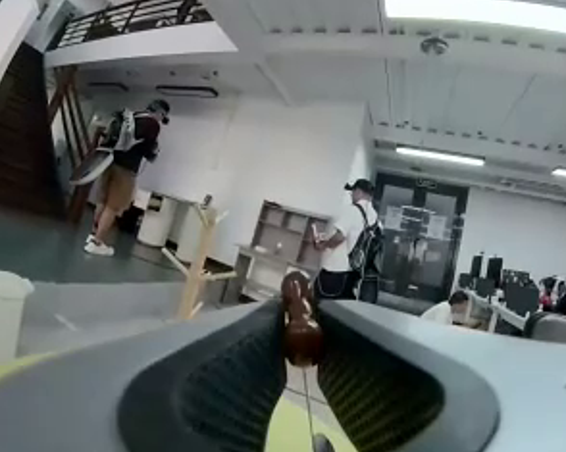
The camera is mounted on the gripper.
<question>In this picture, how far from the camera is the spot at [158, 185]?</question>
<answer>467 cm.</answer>
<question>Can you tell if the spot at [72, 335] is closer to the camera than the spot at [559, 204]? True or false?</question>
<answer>True.</answer>
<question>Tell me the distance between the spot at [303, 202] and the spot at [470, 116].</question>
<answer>249 cm.</answer>
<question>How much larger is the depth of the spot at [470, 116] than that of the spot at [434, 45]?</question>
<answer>149 cm.</answer>
